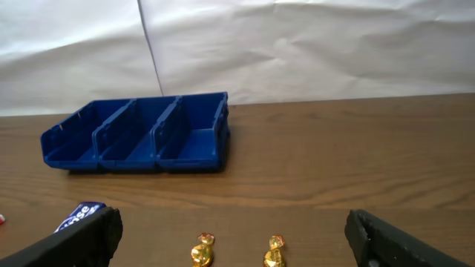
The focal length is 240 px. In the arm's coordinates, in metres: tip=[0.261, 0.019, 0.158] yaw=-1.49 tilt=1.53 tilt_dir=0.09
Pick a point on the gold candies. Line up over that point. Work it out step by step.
Gold candies: at (202, 249)
Where the gripper would land: below the image
Gap right in the image ≈ -0.057 m
Gap up in the image ≈ 0.094 m
Image right, in the arm's axes = (cos(yaw), sin(yaw)) = (cos(-1.49), sin(-1.49)) = (0.081, -0.997)
Image up, in the arm's axes = (-sin(yaw), cos(yaw)) = (0.997, 0.081)
Move = gap right × image right + gap up × image up = -0.057 × (0.081, -0.997) + 0.094 × (0.997, 0.081) = (0.089, 0.064) m
New position = tip + move = (0.261, 0.019) + (0.089, 0.064) = (0.350, 0.083) m
Length of the move = √(0.089² + 0.064²) = 0.110 m
Lined up to begin with (within 0.02 m)? 0.110 ≥ 0.02, so no
